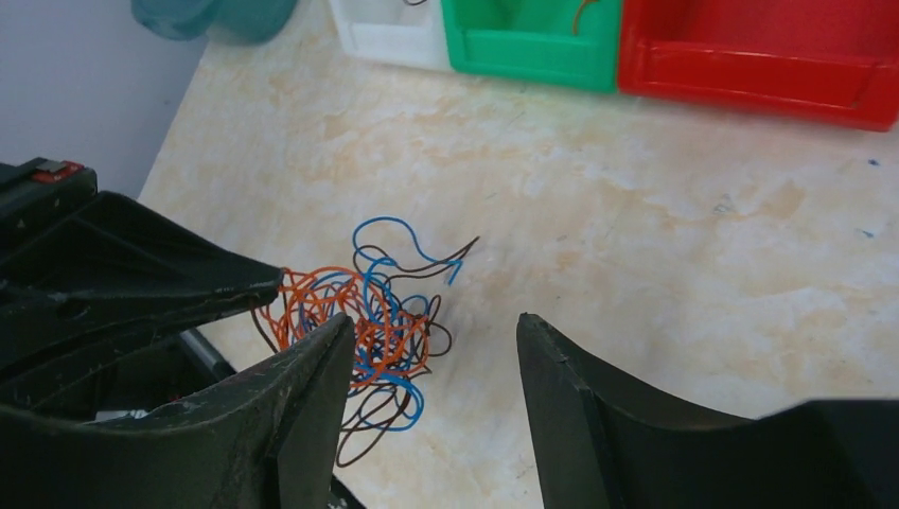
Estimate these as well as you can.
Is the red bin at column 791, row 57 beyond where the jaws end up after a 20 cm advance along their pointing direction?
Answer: No.
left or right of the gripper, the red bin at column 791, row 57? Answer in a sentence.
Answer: I'm going with right.
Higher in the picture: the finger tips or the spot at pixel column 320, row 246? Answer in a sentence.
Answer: The spot at pixel column 320, row 246 is higher in the picture.
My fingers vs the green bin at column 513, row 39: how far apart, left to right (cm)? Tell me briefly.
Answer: 4.4 cm to the right, approximately.
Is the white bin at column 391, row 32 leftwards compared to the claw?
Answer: Yes.
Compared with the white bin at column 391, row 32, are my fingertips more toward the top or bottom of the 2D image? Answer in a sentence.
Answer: The fingertips are closer to the bottom edge than the white bin at column 391, row 32.
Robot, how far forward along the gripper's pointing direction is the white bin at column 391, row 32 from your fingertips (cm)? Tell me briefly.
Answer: Estimated 27.0 cm.
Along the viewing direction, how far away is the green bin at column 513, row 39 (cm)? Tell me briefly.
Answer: Roughly 27.9 cm from the viewpoint.
